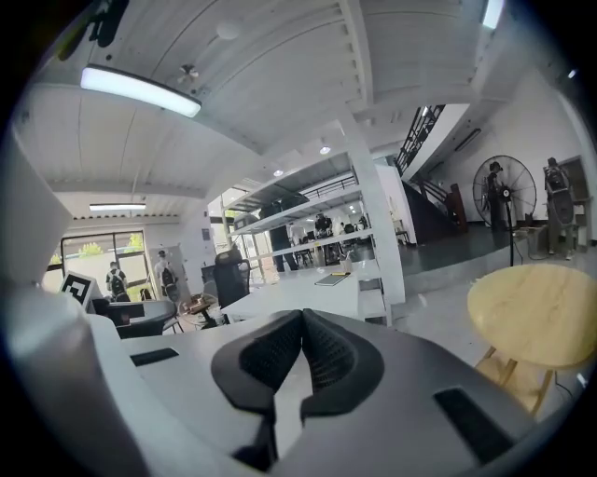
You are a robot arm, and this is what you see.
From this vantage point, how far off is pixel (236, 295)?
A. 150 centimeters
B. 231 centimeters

A

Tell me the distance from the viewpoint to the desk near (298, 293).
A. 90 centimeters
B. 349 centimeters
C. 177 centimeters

A

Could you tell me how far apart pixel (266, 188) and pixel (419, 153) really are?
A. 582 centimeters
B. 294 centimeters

A

